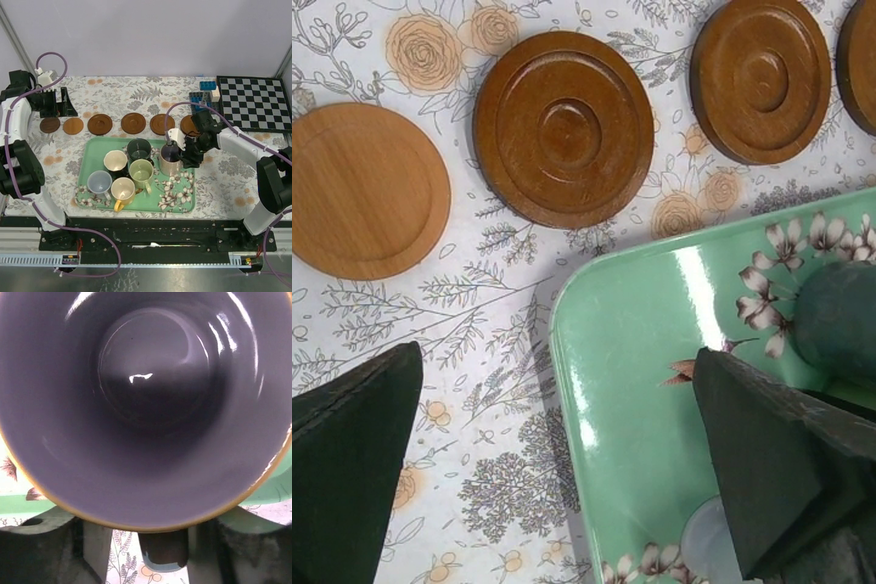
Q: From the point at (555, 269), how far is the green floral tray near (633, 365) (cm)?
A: 8.4 centimetres
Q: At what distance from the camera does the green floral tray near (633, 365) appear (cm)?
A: 34.6 centimetres
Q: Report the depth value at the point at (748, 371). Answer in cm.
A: 12.1 centimetres
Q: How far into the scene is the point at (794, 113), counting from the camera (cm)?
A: 36.3 centimetres
